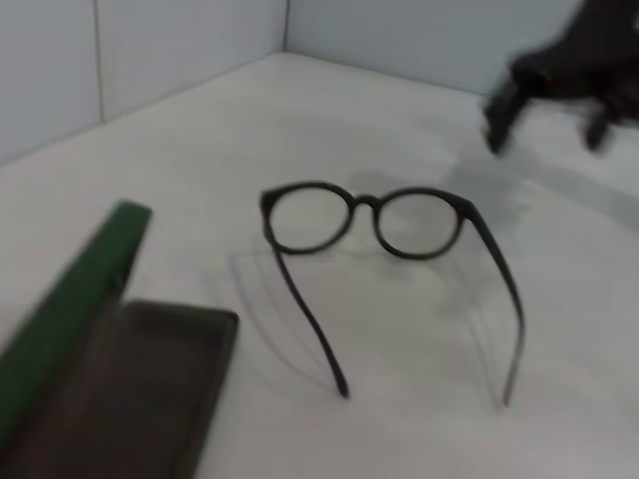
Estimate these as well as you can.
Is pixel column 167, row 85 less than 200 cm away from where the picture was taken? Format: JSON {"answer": true}
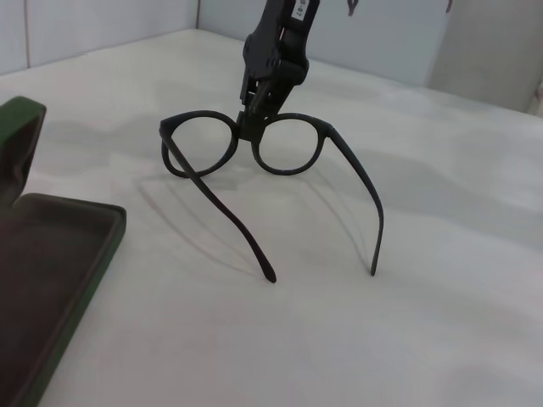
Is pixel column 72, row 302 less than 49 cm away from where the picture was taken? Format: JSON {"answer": true}
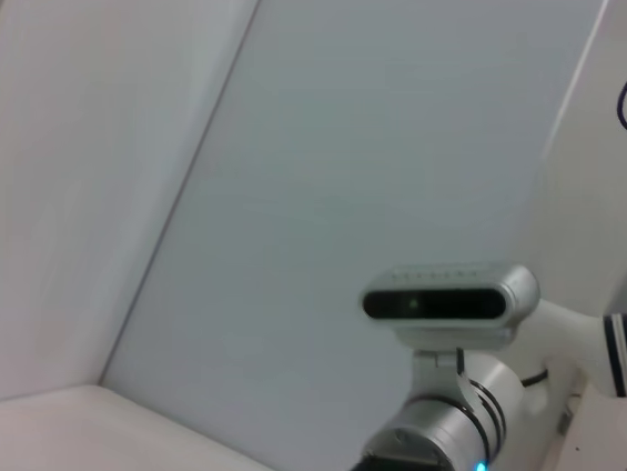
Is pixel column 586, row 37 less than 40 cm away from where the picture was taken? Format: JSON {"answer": false}
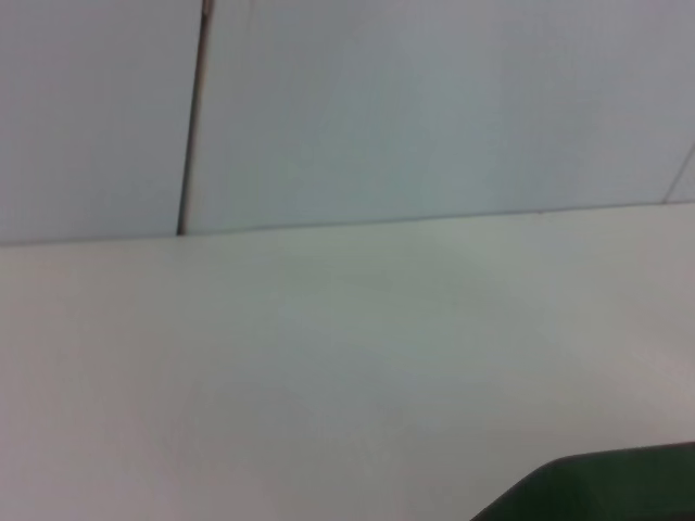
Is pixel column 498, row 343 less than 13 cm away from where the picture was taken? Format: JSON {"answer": false}
